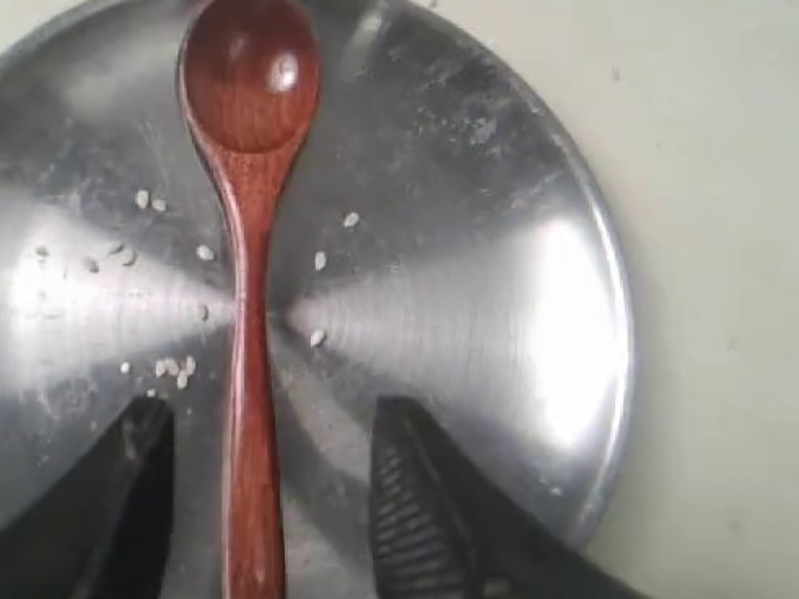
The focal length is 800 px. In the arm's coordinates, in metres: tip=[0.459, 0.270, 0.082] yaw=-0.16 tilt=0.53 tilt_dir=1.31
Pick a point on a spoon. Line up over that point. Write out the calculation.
Spoon: pixel (249, 74)
Where the gripper would land: (254, 424)
Gap right in the image: about -0.002 m
Gap up in the image: about 0.091 m
Image right, in the arm's axes = (cos(yaw), sin(yaw)) = (cos(-0.16), sin(-0.16)) = (0.987, -0.159)
Image up, in the arm's axes = (-sin(yaw), cos(yaw)) = (0.159, 0.987)
Move = gap right * image right + gap up * image up = -0.002 * (0.987, -0.159) + 0.091 * (0.159, 0.987) = (0.012, 0.090) m
New position = tip + move = (0.459, 0.270) + (0.012, 0.090) = (0.471, 0.360) m
Length of the move = sqrt(0.012^2 + 0.090^2) = 0.091 m
Lined up already (within 0.02 m)? 0.091 >= 0.02, so no
